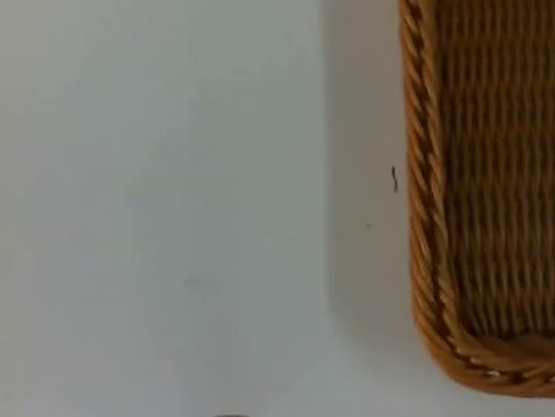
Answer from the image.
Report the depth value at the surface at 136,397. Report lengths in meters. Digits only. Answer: 0.349
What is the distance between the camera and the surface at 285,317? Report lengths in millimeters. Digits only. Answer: 367
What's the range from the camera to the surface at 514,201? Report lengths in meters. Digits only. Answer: 0.383
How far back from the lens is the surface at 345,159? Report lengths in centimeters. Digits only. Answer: 39.6
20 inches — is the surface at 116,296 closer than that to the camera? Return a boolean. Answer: true
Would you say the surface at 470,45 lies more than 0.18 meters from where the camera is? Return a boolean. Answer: true
